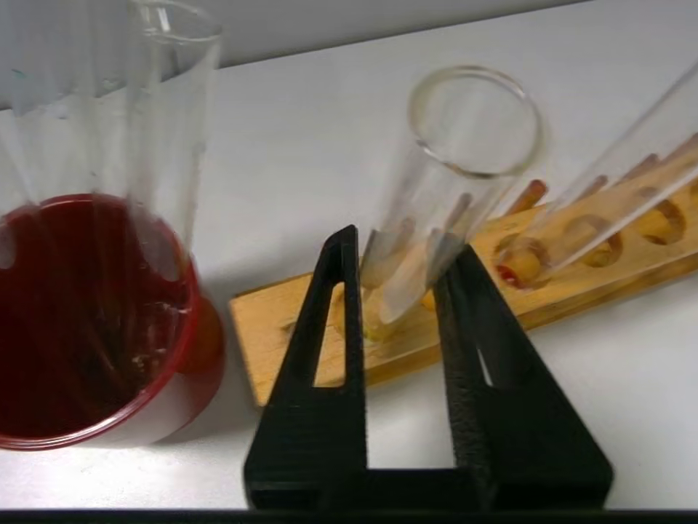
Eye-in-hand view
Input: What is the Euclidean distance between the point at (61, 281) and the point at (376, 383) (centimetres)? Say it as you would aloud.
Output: fourteen centimetres
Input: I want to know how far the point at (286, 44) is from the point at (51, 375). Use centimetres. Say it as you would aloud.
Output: twenty-four centimetres
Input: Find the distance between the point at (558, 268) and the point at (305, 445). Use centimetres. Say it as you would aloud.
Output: twelve centimetres
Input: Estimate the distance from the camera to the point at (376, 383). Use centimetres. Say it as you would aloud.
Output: twenty-three centimetres
